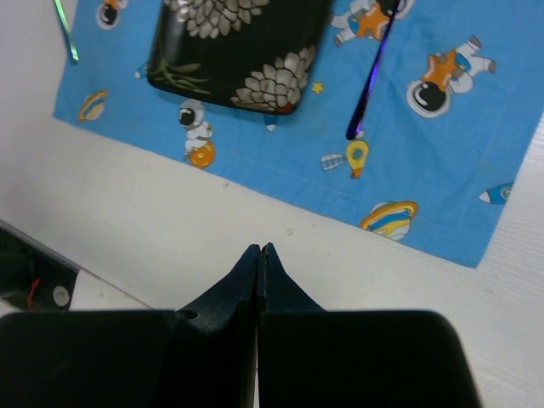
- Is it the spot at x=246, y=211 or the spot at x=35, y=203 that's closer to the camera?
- the spot at x=246, y=211
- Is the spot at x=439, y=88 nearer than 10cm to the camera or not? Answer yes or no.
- no
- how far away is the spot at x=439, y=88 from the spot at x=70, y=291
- about 52.4cm
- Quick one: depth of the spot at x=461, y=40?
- about 28.8cm
